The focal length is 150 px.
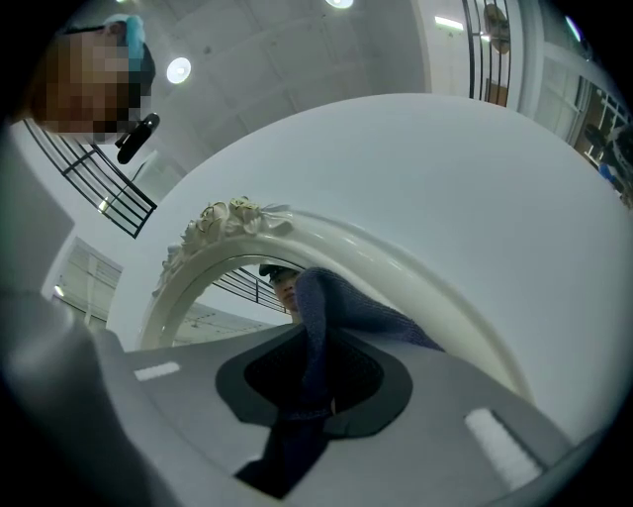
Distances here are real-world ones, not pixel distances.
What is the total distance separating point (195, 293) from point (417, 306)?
0.326m

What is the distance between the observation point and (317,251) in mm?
117

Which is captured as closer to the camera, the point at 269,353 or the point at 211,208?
the point at 269,353

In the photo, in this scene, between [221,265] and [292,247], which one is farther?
[221,265]

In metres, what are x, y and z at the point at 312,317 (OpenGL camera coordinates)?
(-0.004, -0.047, -0.099)

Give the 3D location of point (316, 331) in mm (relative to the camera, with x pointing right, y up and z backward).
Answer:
(-1, -56, -97)

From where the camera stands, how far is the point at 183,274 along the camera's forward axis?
0.646 feet

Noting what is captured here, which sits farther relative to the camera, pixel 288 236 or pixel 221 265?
pixel 221 265

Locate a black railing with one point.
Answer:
(109, 193)

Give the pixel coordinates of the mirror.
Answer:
(223,297)

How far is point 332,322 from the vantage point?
0.101 m

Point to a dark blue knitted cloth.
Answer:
(341, 319)

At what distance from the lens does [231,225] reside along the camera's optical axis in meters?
0.171

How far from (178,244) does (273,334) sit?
9.78 inches

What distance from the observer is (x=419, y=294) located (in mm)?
74

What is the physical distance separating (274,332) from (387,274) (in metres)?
0.079

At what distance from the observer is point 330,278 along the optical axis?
0.106m

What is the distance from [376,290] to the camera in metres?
0.086

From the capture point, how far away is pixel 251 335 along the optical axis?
76mm

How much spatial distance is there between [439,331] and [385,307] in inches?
1.51
